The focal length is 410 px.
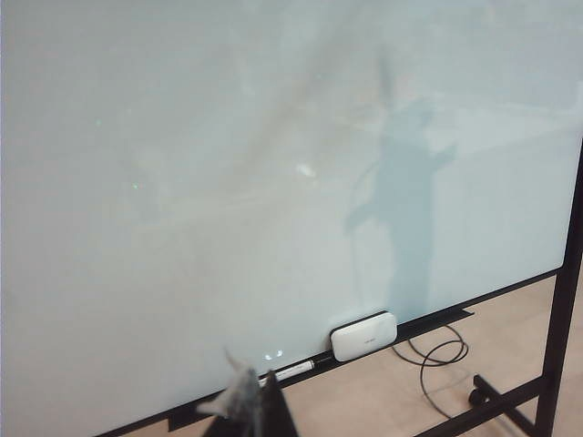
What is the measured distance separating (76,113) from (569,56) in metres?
0.80

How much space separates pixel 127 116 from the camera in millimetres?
521

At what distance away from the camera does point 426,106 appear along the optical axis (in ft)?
2.18

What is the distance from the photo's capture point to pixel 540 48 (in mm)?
704

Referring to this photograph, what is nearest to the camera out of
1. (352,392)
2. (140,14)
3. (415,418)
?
(140,14)

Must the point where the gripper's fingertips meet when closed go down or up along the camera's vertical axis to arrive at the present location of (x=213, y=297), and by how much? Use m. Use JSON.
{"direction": "down", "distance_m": 0.084}

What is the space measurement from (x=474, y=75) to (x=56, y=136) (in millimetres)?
617

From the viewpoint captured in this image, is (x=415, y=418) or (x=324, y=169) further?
(x=415, y=418)

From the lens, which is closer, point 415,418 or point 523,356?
point 415,418

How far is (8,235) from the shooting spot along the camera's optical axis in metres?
0.52

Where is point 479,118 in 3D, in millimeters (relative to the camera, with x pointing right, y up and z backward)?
(308, 172, -709)

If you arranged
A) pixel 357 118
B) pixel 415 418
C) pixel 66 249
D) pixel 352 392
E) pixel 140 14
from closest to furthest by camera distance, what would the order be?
pixel 140 14, pixel 66 249, pixel 357 118, pixel 415 418, pixel 352 392

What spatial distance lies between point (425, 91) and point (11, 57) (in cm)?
55.6

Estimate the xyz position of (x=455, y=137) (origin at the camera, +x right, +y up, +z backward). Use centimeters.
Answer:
(26.4, 13.9, -70.5)

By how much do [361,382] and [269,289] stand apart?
1.07 metres

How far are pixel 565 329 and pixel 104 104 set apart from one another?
1.10 m

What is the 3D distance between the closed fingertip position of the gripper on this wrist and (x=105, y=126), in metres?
0.51

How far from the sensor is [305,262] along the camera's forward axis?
27.05 inches

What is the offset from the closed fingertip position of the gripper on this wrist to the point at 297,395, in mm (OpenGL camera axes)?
(2, -627, -1470)

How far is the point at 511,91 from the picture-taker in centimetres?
71.4

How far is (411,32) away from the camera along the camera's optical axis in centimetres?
61.3

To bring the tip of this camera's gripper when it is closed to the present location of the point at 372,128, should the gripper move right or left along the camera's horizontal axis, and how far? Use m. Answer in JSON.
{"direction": "right", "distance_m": 0.123}

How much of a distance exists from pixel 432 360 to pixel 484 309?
1.365ft

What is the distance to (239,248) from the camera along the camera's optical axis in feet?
2.09

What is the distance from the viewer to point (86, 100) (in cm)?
49.9

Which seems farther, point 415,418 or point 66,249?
point 415,418

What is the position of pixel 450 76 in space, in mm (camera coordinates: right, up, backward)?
(240, 229, -661)
